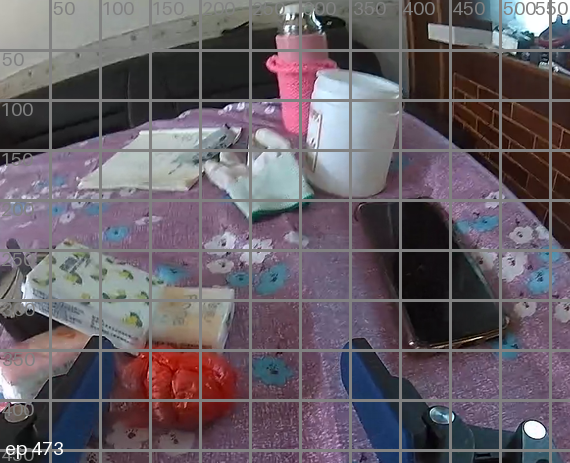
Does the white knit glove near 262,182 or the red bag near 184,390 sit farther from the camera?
the white knit glove

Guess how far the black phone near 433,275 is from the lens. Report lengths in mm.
237 mm

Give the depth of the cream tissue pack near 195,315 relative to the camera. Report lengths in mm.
208 mm

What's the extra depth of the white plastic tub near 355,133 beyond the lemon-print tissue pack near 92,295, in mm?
135 mm

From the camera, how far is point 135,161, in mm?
472 mm

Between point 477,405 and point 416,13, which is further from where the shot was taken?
point 416,13

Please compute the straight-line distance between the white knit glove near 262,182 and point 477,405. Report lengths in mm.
253 mm

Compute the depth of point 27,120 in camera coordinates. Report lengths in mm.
1268 mm

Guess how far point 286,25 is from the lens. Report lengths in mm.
417 mm

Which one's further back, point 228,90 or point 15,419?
point 228,90

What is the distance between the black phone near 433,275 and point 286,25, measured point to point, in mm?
365 mm

